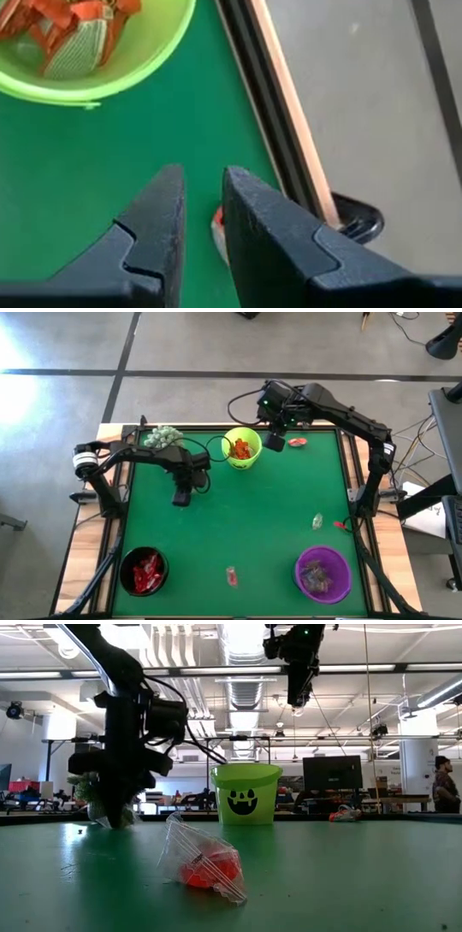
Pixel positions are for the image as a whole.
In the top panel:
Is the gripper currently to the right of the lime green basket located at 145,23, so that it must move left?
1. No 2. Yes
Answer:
2
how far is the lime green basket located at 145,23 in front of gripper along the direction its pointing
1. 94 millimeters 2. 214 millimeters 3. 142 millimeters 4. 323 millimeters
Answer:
2
